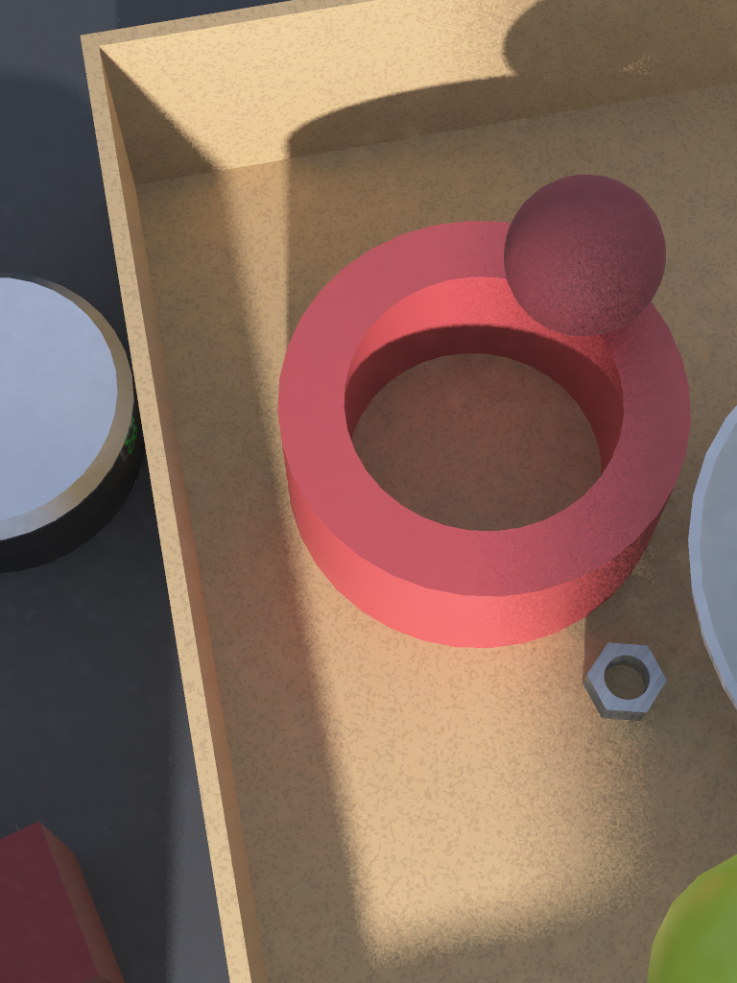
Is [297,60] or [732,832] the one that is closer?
[732,832]

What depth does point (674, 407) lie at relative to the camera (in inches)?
17.42

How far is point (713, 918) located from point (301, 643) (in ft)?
0.542

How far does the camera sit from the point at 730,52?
52.2cm

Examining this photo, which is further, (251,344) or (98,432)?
(251,344)

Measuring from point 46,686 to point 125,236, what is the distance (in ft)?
0.429

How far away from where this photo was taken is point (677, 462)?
1.433 ft

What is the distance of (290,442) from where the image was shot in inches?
17.31

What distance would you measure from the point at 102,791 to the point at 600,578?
5.93 inches

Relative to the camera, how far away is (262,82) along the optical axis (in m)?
0.488

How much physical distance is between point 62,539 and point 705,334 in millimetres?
205

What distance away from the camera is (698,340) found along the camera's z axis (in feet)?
1.652

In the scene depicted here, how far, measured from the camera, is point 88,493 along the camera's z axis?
45.6 cm

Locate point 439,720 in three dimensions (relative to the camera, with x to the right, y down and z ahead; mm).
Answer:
(20, 64, 460)

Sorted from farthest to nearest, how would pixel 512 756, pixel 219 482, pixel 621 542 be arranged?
pixel 219 482, pixel 512 756, pixel 621 542

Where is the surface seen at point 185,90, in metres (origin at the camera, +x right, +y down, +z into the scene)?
(-0.054, -0.119, 0.485)

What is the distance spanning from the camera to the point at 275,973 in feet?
1.428
